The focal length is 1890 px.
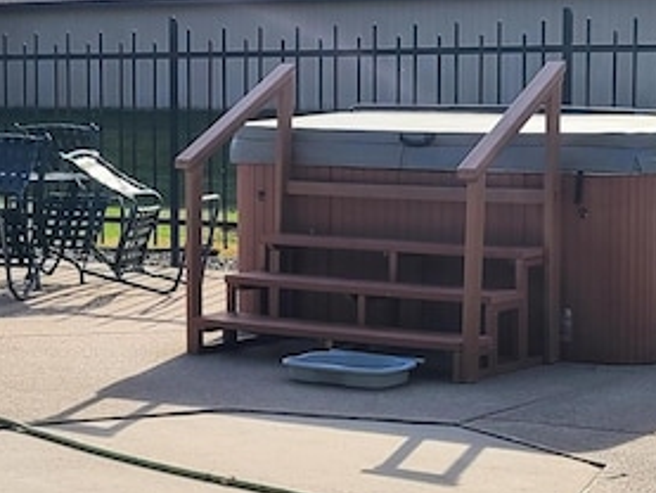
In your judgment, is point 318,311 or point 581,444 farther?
point 318,311

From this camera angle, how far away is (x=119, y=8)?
34775 mm

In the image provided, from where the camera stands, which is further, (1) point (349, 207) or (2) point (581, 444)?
(1) point (349, 207)

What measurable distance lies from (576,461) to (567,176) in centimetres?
247

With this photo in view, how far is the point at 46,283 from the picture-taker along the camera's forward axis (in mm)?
12560

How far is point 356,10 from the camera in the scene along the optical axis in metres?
32.9

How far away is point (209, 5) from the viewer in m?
34.0

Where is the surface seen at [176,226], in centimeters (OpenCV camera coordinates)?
(-111, -15, 1388)

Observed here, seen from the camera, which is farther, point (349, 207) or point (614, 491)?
point (349, 207)

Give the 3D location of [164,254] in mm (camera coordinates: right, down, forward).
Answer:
(-1282, 65, 14828)

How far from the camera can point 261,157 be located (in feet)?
32.2

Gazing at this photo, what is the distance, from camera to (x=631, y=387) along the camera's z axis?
846 centimetres

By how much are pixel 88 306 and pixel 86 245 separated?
962 mm

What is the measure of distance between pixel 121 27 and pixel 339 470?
95.0ft

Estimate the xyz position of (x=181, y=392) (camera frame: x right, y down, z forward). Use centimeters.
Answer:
(-65, 65, 838)

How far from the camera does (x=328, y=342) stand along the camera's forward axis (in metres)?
9.07

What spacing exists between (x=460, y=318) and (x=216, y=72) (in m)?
22.7

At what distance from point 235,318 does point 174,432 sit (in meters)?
1.92

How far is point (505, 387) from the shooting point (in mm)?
8453

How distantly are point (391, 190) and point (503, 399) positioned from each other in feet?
5.12

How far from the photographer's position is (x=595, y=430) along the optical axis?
7.48 metres
